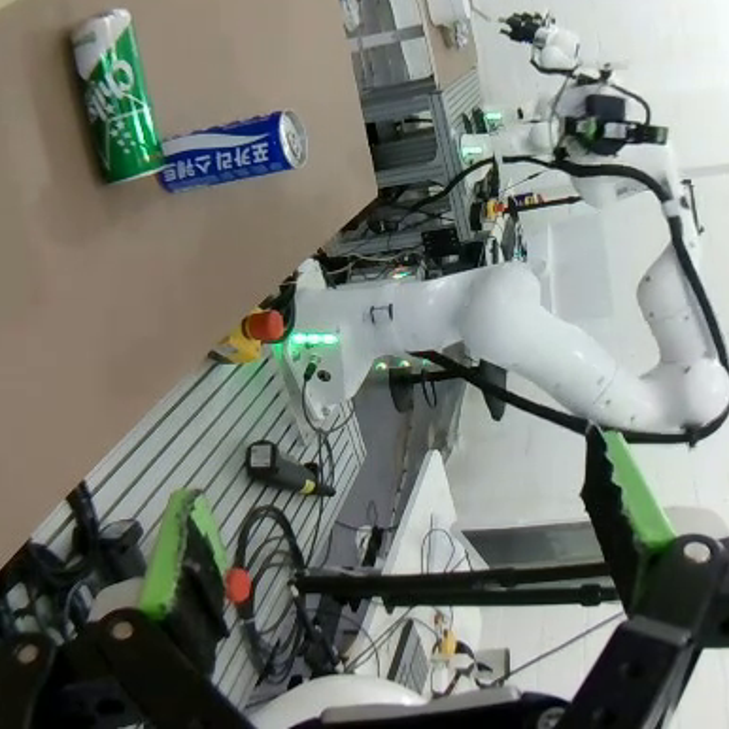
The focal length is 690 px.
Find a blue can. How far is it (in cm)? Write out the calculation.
Location: (261, 144)
Endpoints: (226, 125), (237, 181)
Span in pixels = sqrt((237 - 226)^2 + (181 - 125)^2) = 57 px
Physical span: about 5.0 cm
Distance from the camera = focal length * physical span / span in pixels = 690 * 5.0 / 57 = 60.5 cm
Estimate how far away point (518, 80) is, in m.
4.02
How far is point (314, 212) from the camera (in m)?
0.92
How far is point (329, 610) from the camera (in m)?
0.97
